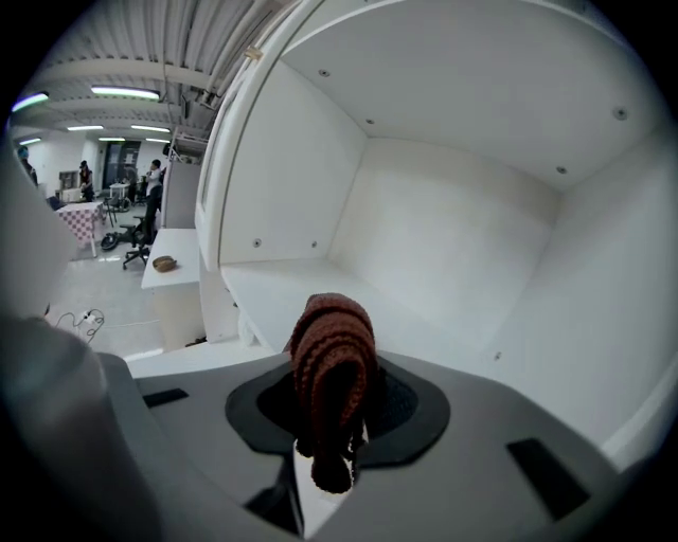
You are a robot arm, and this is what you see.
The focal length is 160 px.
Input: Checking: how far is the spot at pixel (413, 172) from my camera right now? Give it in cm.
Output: 25.4cm
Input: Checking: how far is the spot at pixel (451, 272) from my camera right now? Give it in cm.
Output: 23.9cm
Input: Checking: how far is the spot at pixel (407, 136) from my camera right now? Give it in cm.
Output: 23.8cm
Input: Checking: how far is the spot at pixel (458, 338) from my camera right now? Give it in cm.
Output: 23.3cm
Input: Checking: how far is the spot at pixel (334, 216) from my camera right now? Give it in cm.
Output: 33.6cm
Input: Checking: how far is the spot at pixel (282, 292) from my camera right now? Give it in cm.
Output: 20.5cm
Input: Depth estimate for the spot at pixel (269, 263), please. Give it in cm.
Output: 26.2cm
